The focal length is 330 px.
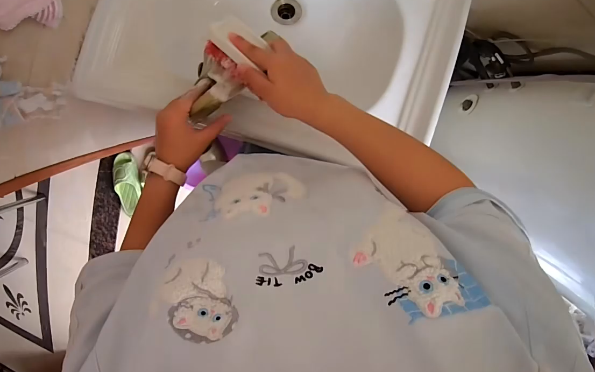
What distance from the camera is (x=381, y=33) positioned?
21.08 inches

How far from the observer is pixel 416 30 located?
20.11 inches

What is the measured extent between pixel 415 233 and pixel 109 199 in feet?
4.49

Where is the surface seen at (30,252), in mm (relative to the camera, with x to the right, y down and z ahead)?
(-1419, 324, 1295)

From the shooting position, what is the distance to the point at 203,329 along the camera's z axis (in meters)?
0.18

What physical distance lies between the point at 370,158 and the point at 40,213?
5.322 ft

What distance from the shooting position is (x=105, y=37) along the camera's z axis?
44.6 centimetres

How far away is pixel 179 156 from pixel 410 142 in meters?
0.27

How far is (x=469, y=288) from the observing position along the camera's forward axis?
0.19m

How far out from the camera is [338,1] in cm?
54.7

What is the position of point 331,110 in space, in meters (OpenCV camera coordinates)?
(0.037, -0.082, 0.353)

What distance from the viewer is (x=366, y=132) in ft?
1.14

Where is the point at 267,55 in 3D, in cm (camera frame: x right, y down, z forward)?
(-3.5, -15.5, 37.0)

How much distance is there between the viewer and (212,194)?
1.174 ft

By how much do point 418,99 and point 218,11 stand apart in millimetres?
391

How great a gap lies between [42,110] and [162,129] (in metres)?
0.20

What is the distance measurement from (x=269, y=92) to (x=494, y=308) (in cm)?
30.1

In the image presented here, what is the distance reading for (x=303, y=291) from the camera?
7.95 inches
